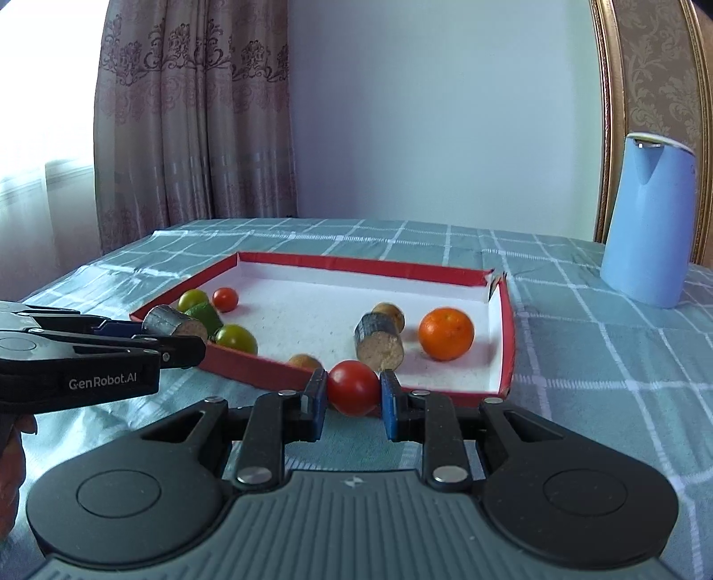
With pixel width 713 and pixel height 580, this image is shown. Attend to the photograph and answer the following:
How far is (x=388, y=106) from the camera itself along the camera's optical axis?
42.47 inches

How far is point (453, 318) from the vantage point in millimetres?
247

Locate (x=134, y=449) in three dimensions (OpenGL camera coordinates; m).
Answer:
(-0.048, -0.033, -0.055)

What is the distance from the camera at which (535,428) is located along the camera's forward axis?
7.2 centimetres

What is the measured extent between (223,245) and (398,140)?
83.3 centimetres

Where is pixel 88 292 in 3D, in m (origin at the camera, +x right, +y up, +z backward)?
(-0.416, 0.009, -0.400)

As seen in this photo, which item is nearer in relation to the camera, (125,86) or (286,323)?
(286,323)

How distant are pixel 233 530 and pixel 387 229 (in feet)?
1.993

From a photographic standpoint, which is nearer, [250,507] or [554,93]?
[250,507]

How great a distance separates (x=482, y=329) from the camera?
28.8cm

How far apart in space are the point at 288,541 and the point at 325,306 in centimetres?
30.1

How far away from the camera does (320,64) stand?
3.704 ft

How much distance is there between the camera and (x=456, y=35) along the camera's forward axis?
838 mm

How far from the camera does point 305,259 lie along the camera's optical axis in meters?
0.390

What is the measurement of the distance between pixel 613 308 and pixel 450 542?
0.405 meters

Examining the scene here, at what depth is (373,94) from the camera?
1.090m

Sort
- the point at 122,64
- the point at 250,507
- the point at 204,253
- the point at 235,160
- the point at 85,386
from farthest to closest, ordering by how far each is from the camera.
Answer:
1. the point at 235,160
2. the point at 122,64
3. the point at 204,253
4. the point at 85,386
5. the point at 250,507

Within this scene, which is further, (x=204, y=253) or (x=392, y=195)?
(x=392, y=195)

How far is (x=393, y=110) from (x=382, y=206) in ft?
1.236

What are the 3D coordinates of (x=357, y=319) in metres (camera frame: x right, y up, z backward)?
(0.003, -0.020, -0.313)

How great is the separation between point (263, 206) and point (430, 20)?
1016 mm

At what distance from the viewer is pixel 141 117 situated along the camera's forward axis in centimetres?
79.6

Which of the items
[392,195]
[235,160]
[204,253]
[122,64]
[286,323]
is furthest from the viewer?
[392,195]
